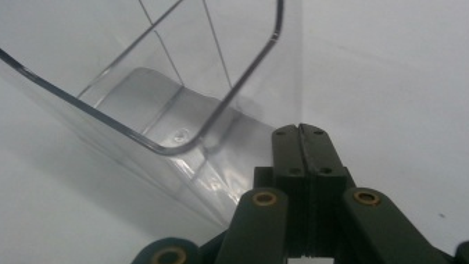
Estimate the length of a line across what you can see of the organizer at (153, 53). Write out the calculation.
Physical size ≈ 18.1 cm
Edge pixels: (29, 95), (300, 95)
Size in the image = 300 − 29 = 271 px
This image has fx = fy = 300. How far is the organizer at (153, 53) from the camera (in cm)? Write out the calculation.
Depth = focal length × physical size / size in the image = 300 × 18.1 / 271 = 20.0 cm
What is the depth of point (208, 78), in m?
0.196
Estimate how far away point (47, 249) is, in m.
0.147
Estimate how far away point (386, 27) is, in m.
0.204
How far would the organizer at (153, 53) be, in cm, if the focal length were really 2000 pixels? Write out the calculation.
Depth = focal length × physical size / size in the image = 2000 × 18.1 / 271 = 133.6 cm
